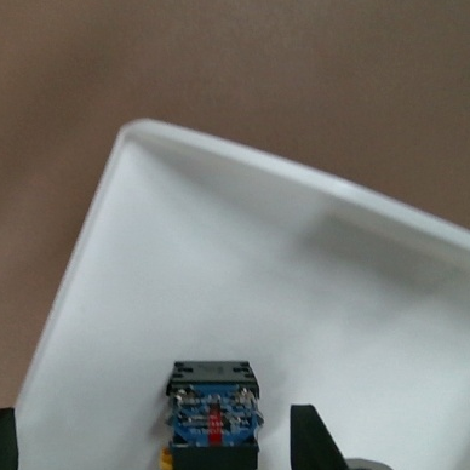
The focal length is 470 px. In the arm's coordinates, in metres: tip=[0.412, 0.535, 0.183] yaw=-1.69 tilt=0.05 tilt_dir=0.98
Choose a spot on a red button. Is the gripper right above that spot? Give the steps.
Red button: pixel (212, 429)
Where the gripper would land: (163, 370)
Offset right in the image ~ 0.021 m
Offset up in the image ~ -0.015 m
Image right, in the arm's axes = (cos(yaw), sin(yaw)) = (cos(-1.69), sin(-1.69)) = (-0.119, -0.993)
Image up, in the arm's axes = (-sin(yaw), cos(yaw)) = (0.993, -0.119)
Move = offset right * image right + offset up * image up = 0.021 * (-0.119, -0.993) + (-0.015) * (0.993, -0.119) = (-0.017, -0.019) m
Target = tip + move = (0.412, 0.535) + (-0.017, -0.019) = (0.395, 0.516) m
Length of the move = sqrt((-0.017)**2 + (-0.019)**2) = 0.025 m
Lined up (within 0.02 m)? 0.025 >= 0.02, so no
